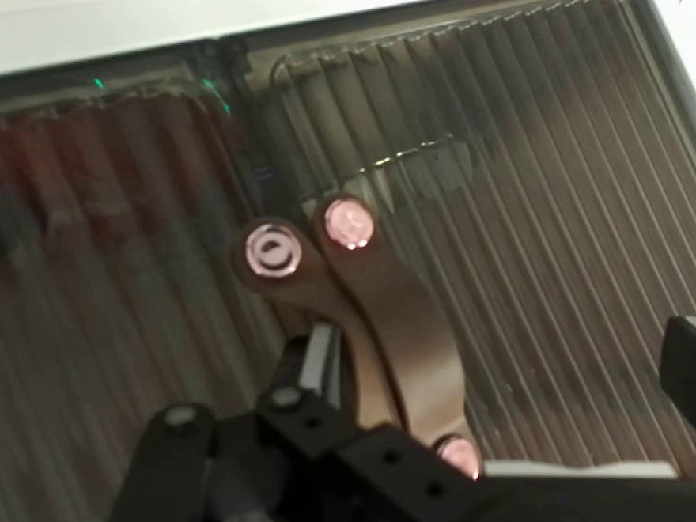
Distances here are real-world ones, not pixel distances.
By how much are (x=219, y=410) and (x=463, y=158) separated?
0.116 metres

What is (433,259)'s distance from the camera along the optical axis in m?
0.190

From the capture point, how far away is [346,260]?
6.29 inches

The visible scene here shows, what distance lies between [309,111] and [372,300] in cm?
6.9

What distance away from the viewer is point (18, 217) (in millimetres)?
151

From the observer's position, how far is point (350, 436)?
0.097 metres

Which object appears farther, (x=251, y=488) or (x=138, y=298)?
(x=138, y=298)

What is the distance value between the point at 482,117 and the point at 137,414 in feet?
0.490

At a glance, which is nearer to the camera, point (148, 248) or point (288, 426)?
point (288, 426)

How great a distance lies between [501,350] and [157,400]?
0.352 feet

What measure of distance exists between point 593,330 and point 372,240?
0.097 m

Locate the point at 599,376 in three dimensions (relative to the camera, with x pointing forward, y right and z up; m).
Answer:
(0.203, 0.091, -0.042)

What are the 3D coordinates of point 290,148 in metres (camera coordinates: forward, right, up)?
(0.180, -0.017, 0.035)

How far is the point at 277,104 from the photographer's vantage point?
7.16 inches

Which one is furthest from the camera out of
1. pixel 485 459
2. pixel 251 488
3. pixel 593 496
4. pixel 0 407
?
pixel 485 459

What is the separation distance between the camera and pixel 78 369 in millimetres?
148

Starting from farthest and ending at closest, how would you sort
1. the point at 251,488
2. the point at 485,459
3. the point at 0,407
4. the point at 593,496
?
1. the point at 485,459
2. the point at 0,407
3. the point at 251,488
4. the point at 593,496

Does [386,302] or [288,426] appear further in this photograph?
[386,302]

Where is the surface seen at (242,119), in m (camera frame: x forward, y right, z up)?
(0.177, -0.031, 0.042)

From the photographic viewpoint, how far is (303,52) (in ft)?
0.618

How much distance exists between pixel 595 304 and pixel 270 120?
0.133 metres

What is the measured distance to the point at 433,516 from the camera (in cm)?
7.8

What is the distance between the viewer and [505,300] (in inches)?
7.72
